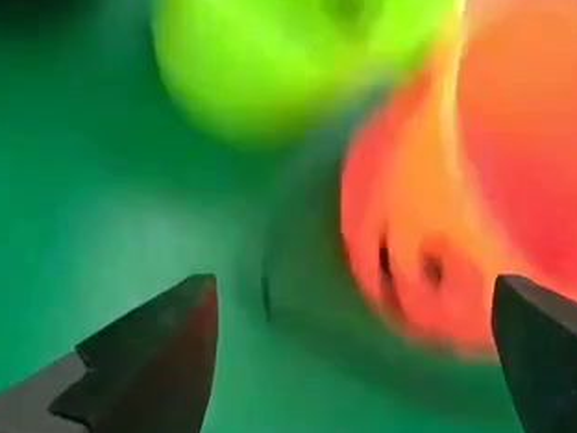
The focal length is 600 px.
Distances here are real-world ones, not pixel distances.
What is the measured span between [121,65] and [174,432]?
266mm

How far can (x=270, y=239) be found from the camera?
324mm

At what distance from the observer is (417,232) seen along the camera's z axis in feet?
0.823

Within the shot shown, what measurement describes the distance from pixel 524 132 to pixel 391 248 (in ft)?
0.451

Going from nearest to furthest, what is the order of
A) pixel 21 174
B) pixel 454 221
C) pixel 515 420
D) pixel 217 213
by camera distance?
pixel 454 221 < pixel 21 174 < pixel 217 213 < pixel 515 420

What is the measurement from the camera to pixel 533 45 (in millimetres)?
317

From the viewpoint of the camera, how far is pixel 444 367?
346 millimetres

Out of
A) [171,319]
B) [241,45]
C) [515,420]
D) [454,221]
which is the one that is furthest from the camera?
[515,420]

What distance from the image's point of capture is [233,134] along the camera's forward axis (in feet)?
1.073

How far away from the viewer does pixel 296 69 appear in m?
0.250

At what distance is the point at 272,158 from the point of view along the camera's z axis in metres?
0.336

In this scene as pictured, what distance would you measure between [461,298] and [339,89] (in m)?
0.107

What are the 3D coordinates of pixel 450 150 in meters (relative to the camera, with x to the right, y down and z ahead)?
(0.058, -0.024, 0.212)

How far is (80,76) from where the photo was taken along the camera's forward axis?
1.003 ft

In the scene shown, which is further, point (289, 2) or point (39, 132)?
point (289, 2)

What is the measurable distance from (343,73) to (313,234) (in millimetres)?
109

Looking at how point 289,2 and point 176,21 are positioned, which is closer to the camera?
point 176,21

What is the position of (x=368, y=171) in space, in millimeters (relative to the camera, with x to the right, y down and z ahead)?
(39, -22, 291)

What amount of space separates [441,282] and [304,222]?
0.099 metres

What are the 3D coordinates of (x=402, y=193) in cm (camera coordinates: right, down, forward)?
(4.8, -1.0, 25.2)

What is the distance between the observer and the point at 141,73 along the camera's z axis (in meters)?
0.319

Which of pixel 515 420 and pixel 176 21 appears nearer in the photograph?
pixel 176 21

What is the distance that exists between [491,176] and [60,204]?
25.2cm
